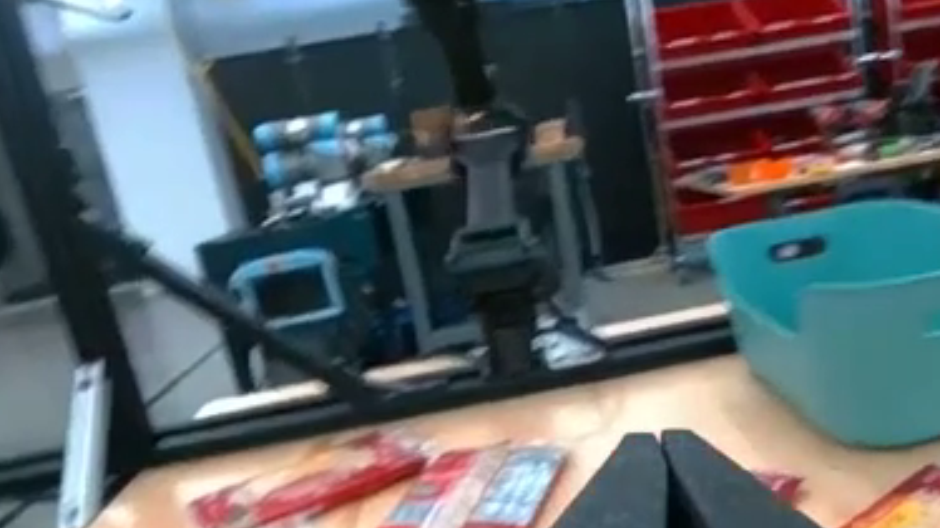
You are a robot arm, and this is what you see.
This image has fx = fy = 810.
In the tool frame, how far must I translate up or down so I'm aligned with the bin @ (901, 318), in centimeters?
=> Shift 11.5 centimeters down.
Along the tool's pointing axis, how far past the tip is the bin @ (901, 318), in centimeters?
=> Still 37.0 centimeters.
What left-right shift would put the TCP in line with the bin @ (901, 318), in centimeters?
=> Maybe 18.8 centimeters to the right.
